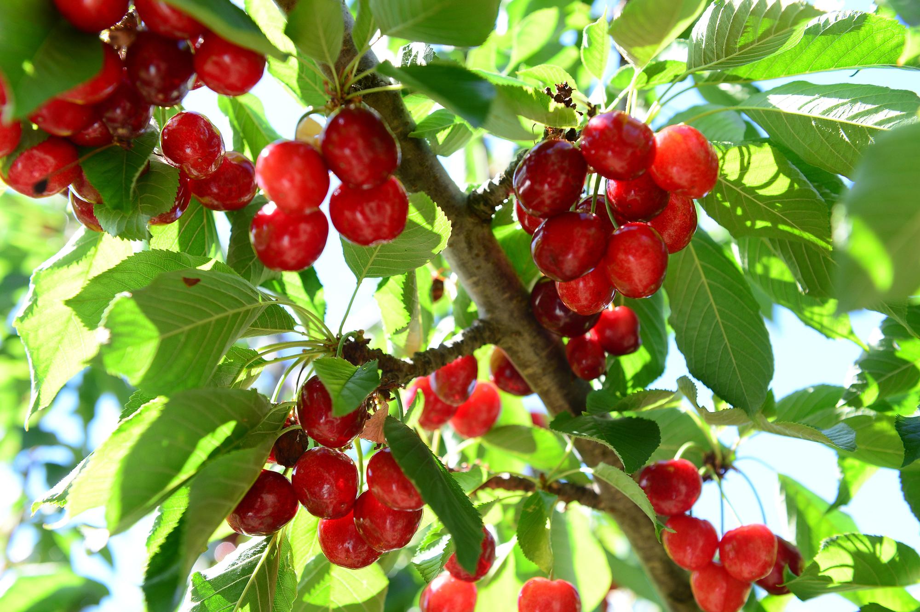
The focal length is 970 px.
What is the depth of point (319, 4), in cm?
26.2
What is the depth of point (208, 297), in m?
0.30
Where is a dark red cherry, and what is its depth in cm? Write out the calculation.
Location: (617, 145)
Edges: (583, 129), (651, 160)
Apparent span = sqrt((651 - 583)**2 + (160 - 129)**2) = 75 px
True span ~ 2.3 cm
Distance = focal length * true span / apparent span = 970 * 2.3 / 75 = 29.7 cm
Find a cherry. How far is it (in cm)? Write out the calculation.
Location: (359, 147)
Edges: (334, 112), (383, 180)
Apparent span = sqrt((383 - 334)**2 + (180 - 112)**2) = 84 px
True span ~ 2.3 cm
Distance = focal length * true span / apparent span = 970 * 2.3 / 84 = 26.6 cm
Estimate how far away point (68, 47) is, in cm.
25.4
